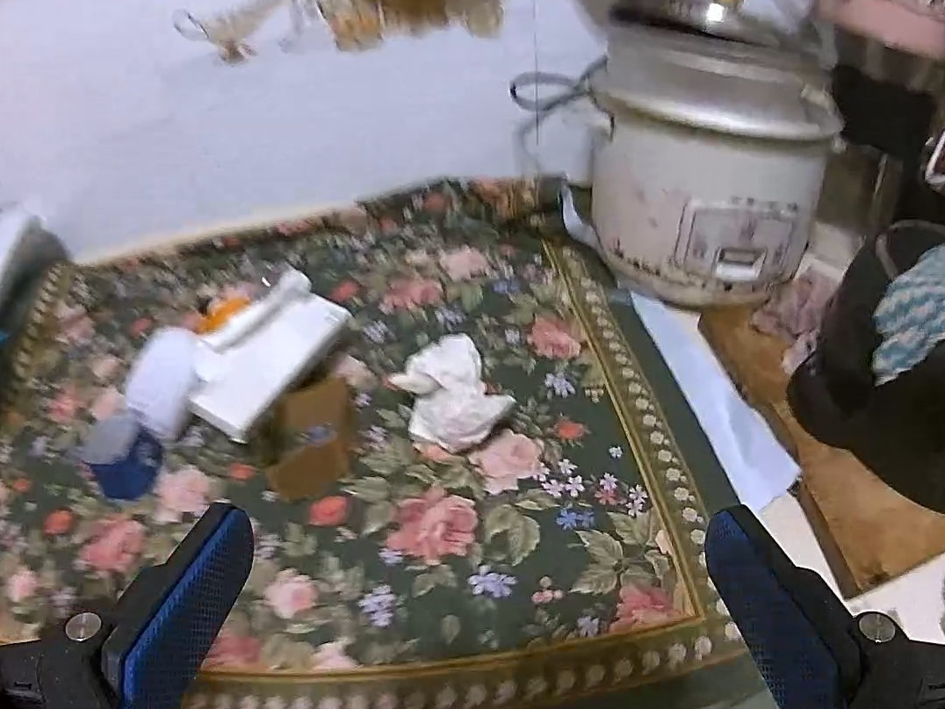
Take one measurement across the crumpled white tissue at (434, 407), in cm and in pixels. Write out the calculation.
Real size ≈ 6.9 cm
Opposite edges: (409, 425), (481, 374)
Size in pixels = sqrt((481 - 409)^2 + (425 - 374)^2) = 88 px
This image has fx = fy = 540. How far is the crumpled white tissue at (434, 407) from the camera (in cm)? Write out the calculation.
Depth = focal length * real size / size in pixels = 540 * 6.9 / 88 = 42.3 cm
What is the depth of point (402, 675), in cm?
27.8
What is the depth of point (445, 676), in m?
0.277
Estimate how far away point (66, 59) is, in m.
0.442
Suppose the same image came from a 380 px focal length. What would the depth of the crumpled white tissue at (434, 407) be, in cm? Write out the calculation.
Depth = focal length * real size / size in pixels = 380 * 6.9 / 88 = 29.8 cm
